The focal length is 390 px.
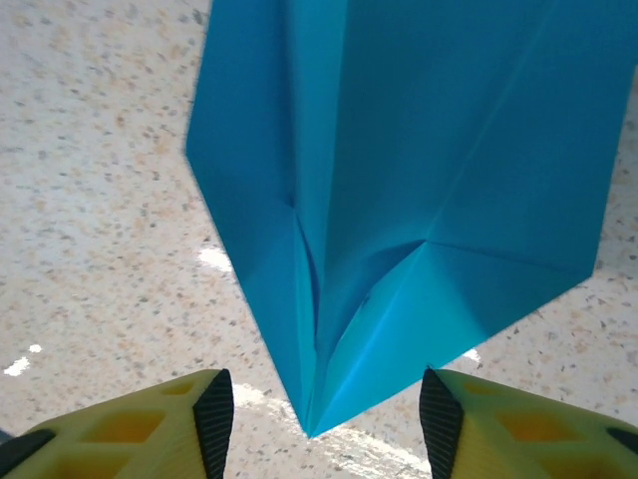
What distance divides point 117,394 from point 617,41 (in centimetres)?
25.0

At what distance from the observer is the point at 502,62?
0.108 meters

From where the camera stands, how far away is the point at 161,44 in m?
0.140

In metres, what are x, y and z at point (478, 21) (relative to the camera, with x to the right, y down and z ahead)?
(0.043, -0.060, 0.104)

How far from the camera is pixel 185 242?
163mm

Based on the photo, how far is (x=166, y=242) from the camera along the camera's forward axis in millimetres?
166

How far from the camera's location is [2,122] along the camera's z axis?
17.1cm

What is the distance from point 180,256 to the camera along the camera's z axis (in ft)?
0.544

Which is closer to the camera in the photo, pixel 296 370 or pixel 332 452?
pixel 296 370

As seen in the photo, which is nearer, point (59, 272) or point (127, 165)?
point (127, 165)

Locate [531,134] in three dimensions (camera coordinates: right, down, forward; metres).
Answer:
(0.060, -0.031, 0.110)

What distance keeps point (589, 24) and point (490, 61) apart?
0.97 inches

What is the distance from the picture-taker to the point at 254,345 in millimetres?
169

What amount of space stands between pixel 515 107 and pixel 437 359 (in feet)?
0.273

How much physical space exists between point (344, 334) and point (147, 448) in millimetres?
86

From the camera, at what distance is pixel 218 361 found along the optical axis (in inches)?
7.00

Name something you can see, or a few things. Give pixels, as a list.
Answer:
- paper plane [399,150]

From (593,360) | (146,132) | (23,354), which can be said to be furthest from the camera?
(23,354)
